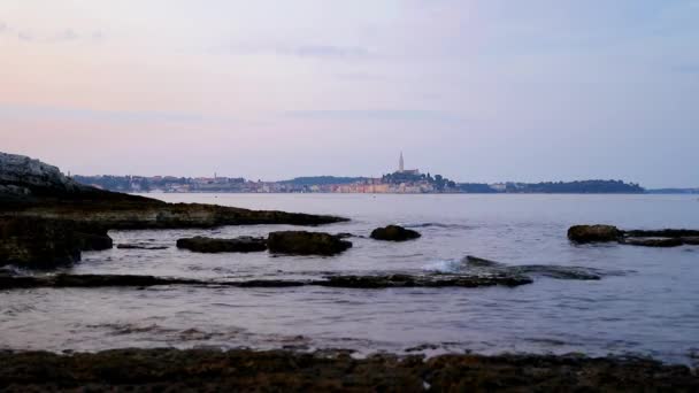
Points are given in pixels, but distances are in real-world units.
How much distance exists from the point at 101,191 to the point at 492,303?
6339 centimetres

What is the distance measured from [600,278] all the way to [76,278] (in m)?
17.9

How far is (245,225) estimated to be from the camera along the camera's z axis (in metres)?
65.1

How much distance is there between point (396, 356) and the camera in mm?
11281

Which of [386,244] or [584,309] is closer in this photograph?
[584,309]

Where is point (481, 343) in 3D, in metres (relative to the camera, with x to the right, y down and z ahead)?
(2.51, 2.80, 13.24)

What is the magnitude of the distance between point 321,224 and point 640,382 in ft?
198

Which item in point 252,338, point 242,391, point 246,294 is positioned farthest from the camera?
point 246,294

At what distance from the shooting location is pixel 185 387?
29.5 ft

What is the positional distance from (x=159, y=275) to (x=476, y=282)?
11260 mm

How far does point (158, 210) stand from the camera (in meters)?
62.1

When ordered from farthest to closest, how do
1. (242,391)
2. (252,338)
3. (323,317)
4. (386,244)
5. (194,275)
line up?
1. (386,244)
2. (194,275)
3. (323,317)
4. (252,338)
5. (242,391)

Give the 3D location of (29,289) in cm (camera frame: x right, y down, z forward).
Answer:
(-925, 267, 2002)

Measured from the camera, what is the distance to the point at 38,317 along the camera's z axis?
1549cm

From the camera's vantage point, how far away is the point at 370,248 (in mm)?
39500

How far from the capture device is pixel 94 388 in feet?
29.1

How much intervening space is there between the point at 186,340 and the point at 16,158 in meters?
59.6

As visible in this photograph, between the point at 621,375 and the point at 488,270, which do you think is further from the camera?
the point at 488,270

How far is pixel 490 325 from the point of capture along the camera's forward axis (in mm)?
15195

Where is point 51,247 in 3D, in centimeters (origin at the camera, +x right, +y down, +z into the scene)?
(-1112, 191, 2583)

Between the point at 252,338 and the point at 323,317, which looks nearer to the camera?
the point at 252,338

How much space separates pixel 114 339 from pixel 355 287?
9.72 metres

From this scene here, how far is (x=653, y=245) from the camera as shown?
136 feet
